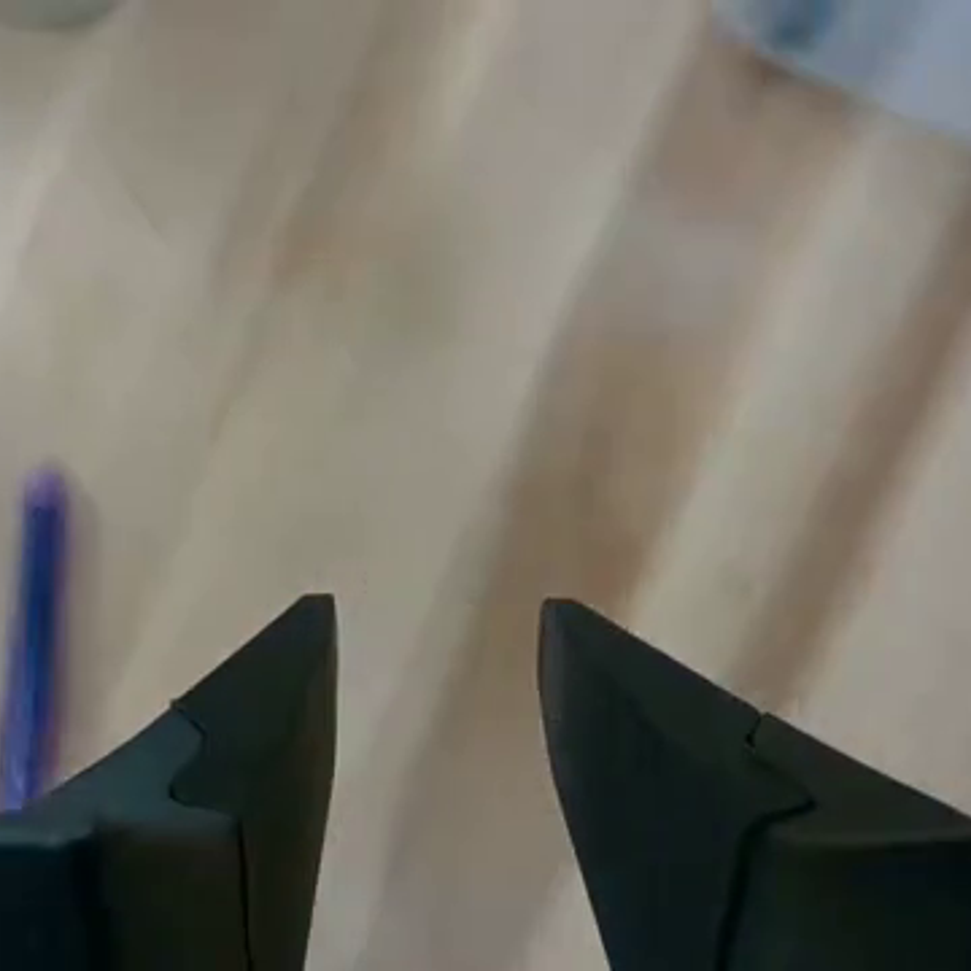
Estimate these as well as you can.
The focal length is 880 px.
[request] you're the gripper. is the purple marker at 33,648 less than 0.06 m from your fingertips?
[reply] No
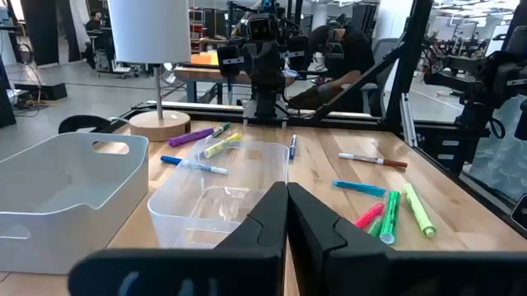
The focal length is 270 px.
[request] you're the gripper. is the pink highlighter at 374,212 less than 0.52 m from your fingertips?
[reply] Yes
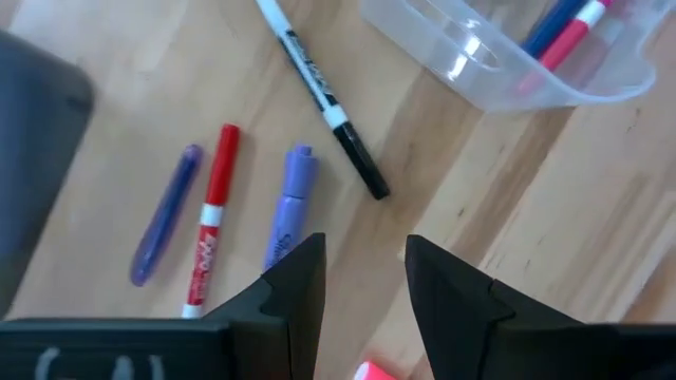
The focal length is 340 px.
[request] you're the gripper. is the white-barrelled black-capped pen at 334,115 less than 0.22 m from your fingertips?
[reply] Yes
